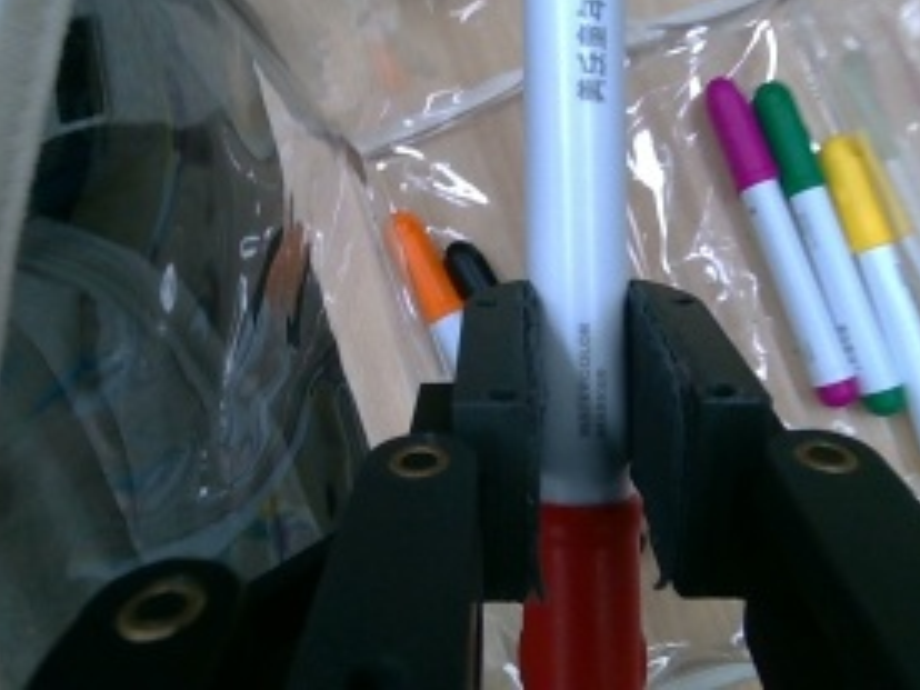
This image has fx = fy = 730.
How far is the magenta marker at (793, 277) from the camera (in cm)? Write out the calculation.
True size ≈ 13.2 cm
Endpoints: (719, 82), (842, 406)
Size in the image = √((842 − 719)² + (406 − 82)²) = 347 px
Distance from the camera = focal length × true size / size in the image = 730 × 13.2 / 347 = 27.8 cm
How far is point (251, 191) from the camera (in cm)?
31.4
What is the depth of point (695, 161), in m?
0.294
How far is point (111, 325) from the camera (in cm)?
32.5
